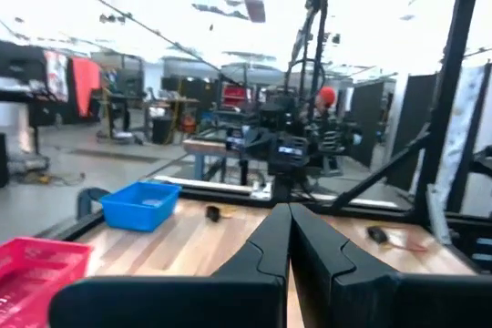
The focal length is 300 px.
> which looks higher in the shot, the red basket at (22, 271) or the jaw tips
The jaw tips
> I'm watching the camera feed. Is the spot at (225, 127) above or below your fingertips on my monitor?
Above
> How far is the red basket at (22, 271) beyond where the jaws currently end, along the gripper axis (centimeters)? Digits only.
21.9
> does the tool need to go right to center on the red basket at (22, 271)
No
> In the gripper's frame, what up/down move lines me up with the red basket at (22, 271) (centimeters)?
down by 20.8
